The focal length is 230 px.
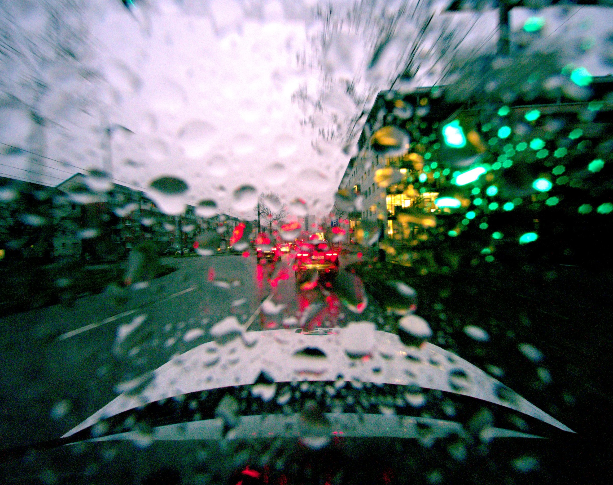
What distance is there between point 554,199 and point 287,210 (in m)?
39.9

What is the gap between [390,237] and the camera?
105 ft

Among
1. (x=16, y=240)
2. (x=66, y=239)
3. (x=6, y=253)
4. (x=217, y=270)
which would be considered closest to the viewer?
(x=217, y=270)

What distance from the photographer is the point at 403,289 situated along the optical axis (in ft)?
19.4

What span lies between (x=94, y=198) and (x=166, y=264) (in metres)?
48.6

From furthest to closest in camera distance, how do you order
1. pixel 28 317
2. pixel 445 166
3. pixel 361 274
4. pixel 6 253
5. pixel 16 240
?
pixel 6 253 → pixel 16 240 → pixel 361 274 → pixel 28 317 → pixel 445 166

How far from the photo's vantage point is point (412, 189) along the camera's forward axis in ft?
22.1

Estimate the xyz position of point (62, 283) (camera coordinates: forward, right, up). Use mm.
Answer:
(8919, -9659, -1617)

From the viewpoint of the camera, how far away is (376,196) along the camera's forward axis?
3515 cm

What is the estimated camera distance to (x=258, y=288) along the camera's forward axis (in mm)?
7932

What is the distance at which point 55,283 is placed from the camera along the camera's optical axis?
883 cm

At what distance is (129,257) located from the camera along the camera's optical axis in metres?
40.2

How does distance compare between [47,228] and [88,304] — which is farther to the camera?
[47,228]

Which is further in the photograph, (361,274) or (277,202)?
(277,202)

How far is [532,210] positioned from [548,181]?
4465 mm

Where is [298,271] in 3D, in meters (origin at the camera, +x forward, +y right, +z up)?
(8.83, -0.48, -1.17)

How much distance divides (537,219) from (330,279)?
38.2 metres

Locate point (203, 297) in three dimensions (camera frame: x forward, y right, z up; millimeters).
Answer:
(6827, -3191, -1639)

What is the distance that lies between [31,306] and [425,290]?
988 centimetres

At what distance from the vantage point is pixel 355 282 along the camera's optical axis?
8729 millimetres

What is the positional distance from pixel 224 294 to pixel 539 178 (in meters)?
42.6

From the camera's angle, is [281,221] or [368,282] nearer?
[368,282]

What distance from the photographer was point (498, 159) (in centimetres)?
392
